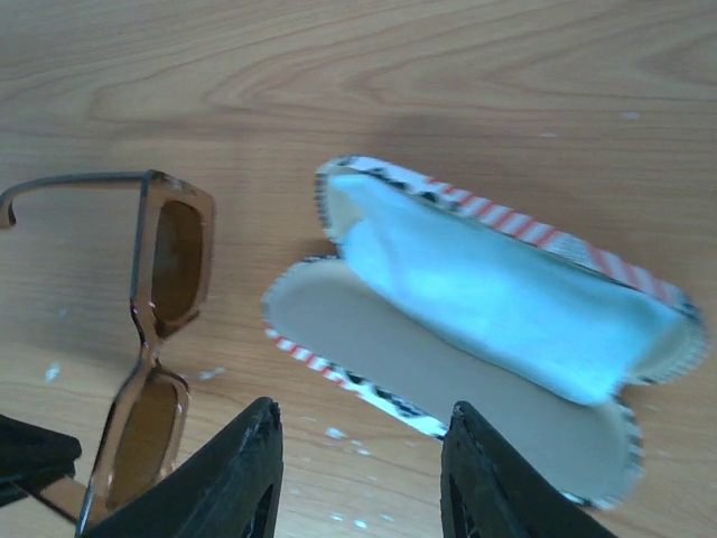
Between the surface at (564,362) and the surface at (132,73), how much farther out is the latter? Report lengths in centimetres. Reply in plain English.
Close to 11.1 centimetres.
Between the surface at (387,80) and the surface at (189,64), how much farther out is the latter? Report lengths in centimetres. Reply in plain English.
Close to 4.0 centimetres.
Between the surface at (243,479) and the surface at (690,508), how much farther out is the latter? Report lengths in centimetres. Reply in plain English.
Close to 10.7 centimetres.
Measure the straight-line distance from the surface at (564,362) to the surface at (690,508). Report lengths in centimetres. Reply in plain English.
Looks like 7.8 centimetres.
How far away does the surface at (92,101) sit from the point where this was shot? Report lengths in centimetres. Reply in plain English.
Roughly 29.7 centimetres from the viewpoint.
